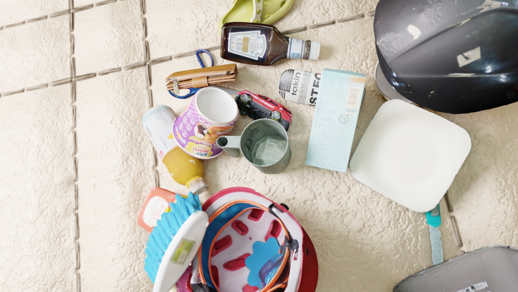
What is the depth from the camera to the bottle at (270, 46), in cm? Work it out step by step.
Opposite edges: (220, 39), (320, 50)
Physical size across the line of sight ≈ 19.9 cm
Size in the image = sqrt((320 - 220)^2 + (50 - 39)^2) = 101 px
Focal length ≈ 370 px
Depth = focal length * physical size / size in the image = 370 * 19.9 / 101 = 72.9 cm
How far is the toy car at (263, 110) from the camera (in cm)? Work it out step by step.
Opposite edges: (234, 99), (291, 118)
Physical size across the line of sight ≈ 11.6 cm
Size in the image = sqrt((291 - 234)^2 + (118 - 99)^2) = 60 px
Depth = focal length * physical size / size in the image = 370 * 11.6 / 60 = 71.5 cm
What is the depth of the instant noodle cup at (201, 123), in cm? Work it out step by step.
Opposite edges: (219, 88), (190, 155)
Physical size across the line of sight ≈ 13.3 cm
Size in the image = sqrt((219 - 190)^2 + (155 - 88)^2) = 73 px
Depth = focal length * physical size / size in the image = 370 * 13.3 / 73 = 67.4 cm
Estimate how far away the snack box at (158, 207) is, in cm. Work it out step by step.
Opposite edges: (168, 190), (140, 226)
Physical size across the line of sight ≈ 8.5 cm
Size in the image = sqrt((168 - 140)^2 + (226 - 190)^2) = 46 px
Depth = focal length * physical size / size in the image = 370 * 8.5 / 46 = 68.4 cm
